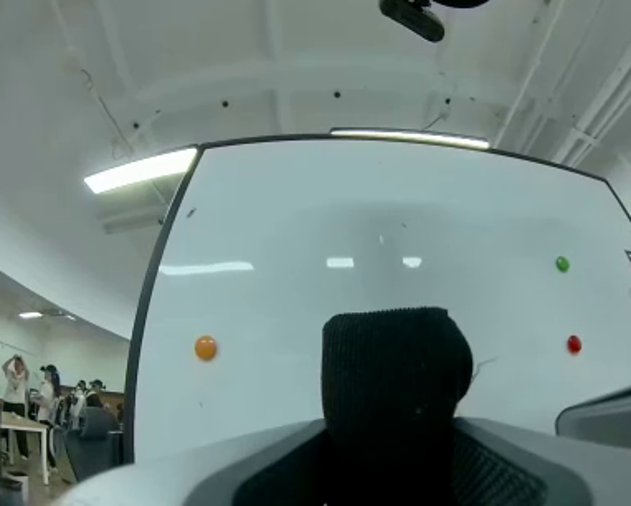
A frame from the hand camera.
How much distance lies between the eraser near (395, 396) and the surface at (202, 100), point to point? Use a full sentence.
The 3D distance between the eraser near (395, 396) and the surface at (202, 100) comes to 2947mm.

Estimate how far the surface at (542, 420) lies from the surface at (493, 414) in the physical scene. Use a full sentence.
The distance separating the surface at (493, 414) and the surface at (542, 420) is roughly 86mm.

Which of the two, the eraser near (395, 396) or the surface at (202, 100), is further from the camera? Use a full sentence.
From the camera's viewpoint, the farther of the eraser near (395, 396) and the surface at (202, 100) is the surface at (202, 100).

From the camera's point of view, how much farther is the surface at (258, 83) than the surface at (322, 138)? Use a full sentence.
Seen from the camera, the surface at (258, 83) lies further off than the surface at (322, 138) by about 1616mm.

